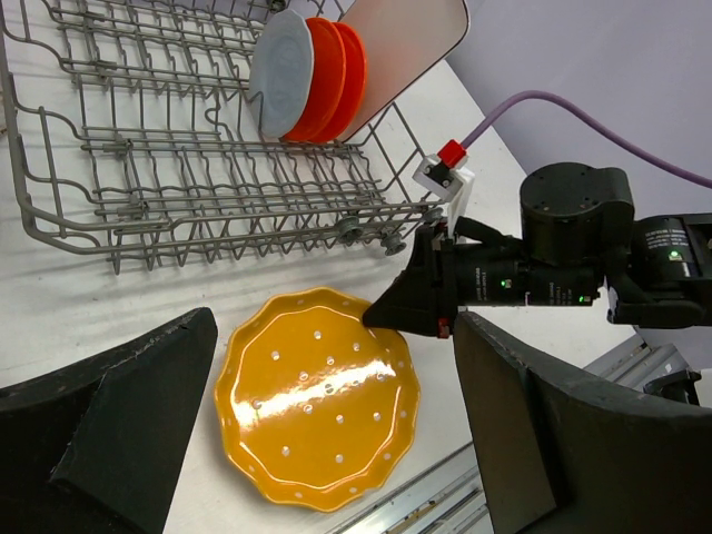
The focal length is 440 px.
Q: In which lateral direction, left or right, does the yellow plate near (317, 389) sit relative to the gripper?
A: I'm going with left.
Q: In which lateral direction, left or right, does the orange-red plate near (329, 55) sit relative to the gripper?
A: I'm going with left.
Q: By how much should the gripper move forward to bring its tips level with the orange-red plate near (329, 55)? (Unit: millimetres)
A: Roughly 434 mm.
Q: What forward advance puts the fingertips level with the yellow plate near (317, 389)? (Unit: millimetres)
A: 94 mm along the approach axis.
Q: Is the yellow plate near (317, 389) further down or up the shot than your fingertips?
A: In the shot, the yellow plate near (317, 389) appears further down.
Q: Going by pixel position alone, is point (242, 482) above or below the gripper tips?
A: Point (242, 482) appears below the gripper tips in the 2D image.
